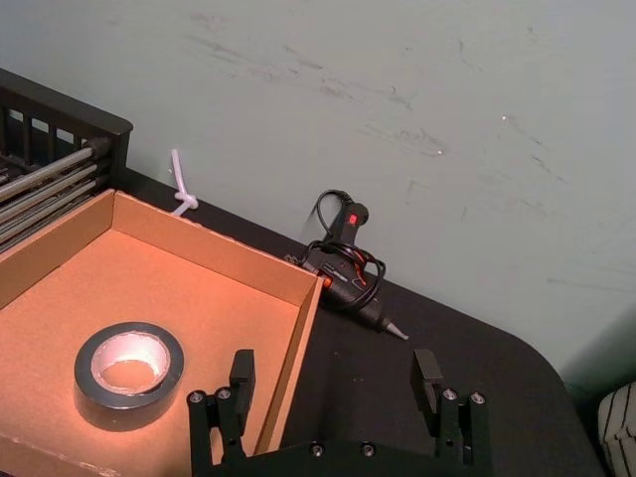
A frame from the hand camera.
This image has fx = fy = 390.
The depth of the spot at pixel (276, 125) is 39.3 cm.
The range from the camera to the spot at pixel (454, 67) is 34.1 cm.
Measured point to point, the spot at pixel (205, 266) and the spot at pixel (454, 67) are 28.3 cm apart.
The spot at pixel (237, 17) appears at a camera distance of 35.3 cm.
